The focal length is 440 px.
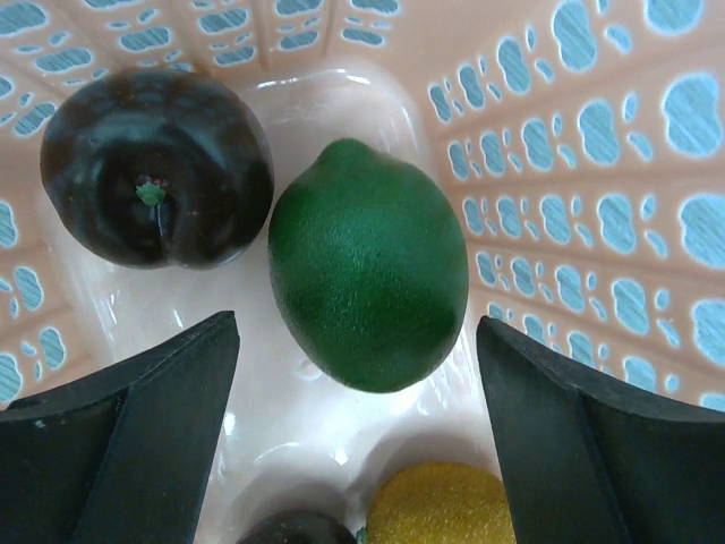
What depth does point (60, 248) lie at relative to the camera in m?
0.171

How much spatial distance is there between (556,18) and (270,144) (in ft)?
0.373

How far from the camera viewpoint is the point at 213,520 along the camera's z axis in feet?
0.676

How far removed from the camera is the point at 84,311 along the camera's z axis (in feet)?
0.581

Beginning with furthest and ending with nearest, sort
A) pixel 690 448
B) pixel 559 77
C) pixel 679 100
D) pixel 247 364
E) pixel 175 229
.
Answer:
pixel 247 364, pixel 175 229, pixel 559 77, pixel 679 100, pixel 690 448

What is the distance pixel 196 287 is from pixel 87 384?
0.340ft

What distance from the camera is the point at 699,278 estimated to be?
92 mm

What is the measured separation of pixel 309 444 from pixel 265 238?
9.9 centimetres

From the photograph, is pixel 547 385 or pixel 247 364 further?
pixel 247 364

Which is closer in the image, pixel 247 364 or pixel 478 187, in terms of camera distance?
pixel 478 187

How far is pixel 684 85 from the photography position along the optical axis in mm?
82

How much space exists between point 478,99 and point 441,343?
80 mm

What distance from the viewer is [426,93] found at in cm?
17.2

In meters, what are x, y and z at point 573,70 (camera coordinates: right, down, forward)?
(0.050, -0.048, 0.104)

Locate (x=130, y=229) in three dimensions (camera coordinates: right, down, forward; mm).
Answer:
(-67, -13, 128)

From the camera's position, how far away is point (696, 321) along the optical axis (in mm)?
96

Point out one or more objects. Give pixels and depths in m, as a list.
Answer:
- pink lattice plastic basket (589, 136): 0.106 m
- dark glossy plum-like toy (153, 170): 0.123 m
- glossy green lime-shaped toy fruit (368, 266): 0.128 m

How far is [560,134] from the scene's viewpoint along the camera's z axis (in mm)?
115
